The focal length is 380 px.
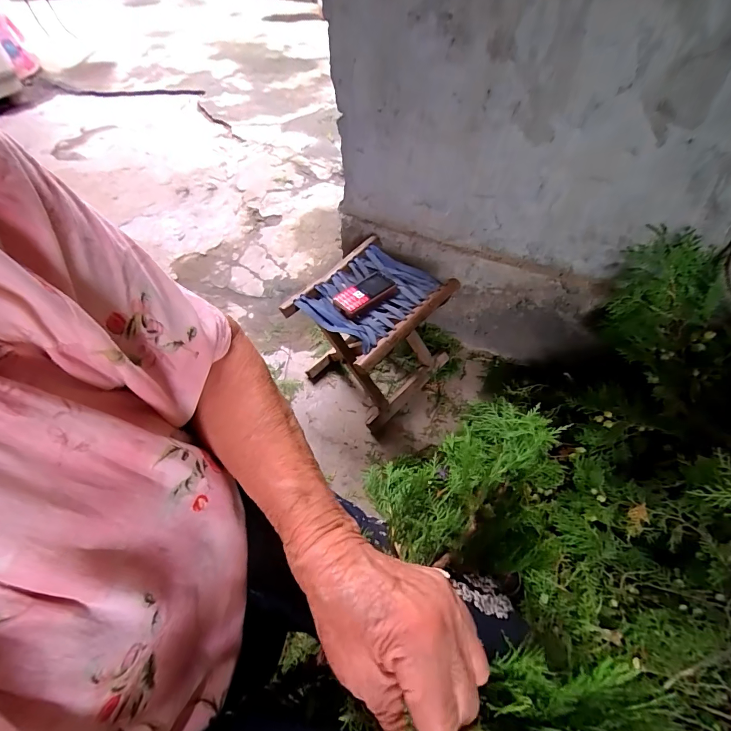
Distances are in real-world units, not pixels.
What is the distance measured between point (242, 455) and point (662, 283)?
0.694 m

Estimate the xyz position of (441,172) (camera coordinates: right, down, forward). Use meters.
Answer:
(0.136, -0.347, 0.675)

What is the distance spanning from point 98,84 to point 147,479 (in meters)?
2.404

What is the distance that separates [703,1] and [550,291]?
0.404m

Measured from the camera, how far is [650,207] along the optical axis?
0.579 meters

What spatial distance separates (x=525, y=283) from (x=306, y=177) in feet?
3.065

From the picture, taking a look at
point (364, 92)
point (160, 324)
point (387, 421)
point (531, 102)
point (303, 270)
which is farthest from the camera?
point (303, 270)

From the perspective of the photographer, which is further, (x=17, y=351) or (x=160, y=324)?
(x=160, y=324)

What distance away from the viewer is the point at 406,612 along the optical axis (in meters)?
0.190

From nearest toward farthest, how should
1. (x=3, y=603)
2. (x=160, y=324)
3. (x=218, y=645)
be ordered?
1. (x=3, y=603)
2. (x=160, y=324)
3. (x=218, y=645)

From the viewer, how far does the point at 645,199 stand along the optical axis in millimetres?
575

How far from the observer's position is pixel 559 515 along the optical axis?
0.645 meters

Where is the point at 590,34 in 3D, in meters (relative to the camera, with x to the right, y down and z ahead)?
(0.281, -0.415, 0.470)

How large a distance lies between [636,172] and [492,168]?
0.206 m

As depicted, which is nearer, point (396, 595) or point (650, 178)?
point (396, 595)

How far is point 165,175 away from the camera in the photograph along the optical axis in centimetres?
138.4

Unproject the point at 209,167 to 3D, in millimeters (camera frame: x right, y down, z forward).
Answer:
(-583, -741, 1405)

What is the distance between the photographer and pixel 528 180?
2.026ft

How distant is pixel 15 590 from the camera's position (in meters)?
0.177

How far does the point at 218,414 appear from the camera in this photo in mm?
273

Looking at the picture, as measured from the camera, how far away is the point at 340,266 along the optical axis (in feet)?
2.483

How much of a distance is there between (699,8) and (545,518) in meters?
0.712

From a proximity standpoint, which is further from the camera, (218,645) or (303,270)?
(303,270)
